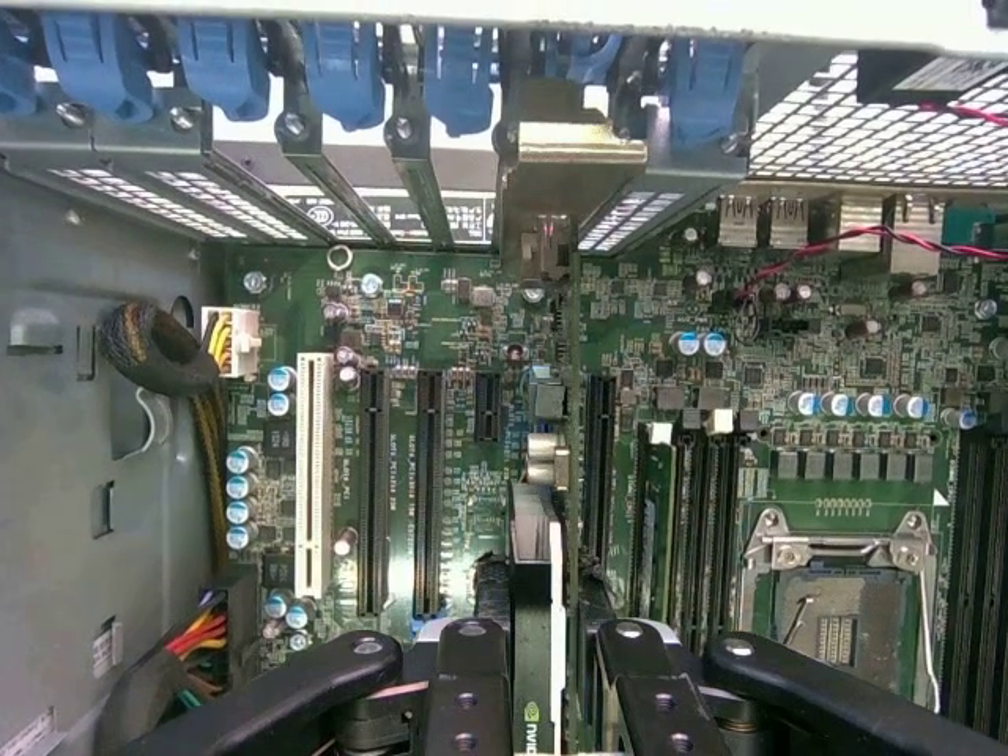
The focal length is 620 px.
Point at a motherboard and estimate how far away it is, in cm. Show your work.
Location: (772, 424)
Endpoints: (229, 431), (957, 475)
Span in the image = sqrt((957 - 229)^2 + (475 - 431)^2) = 729 px
Actual span ≈ 27.4 cm
Distance = focal length * actual span / span in the image = 620 * 27.4 / 729 = 23.3 cm
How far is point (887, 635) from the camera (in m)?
0.24
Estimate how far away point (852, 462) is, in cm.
22.8
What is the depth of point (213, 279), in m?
0.22
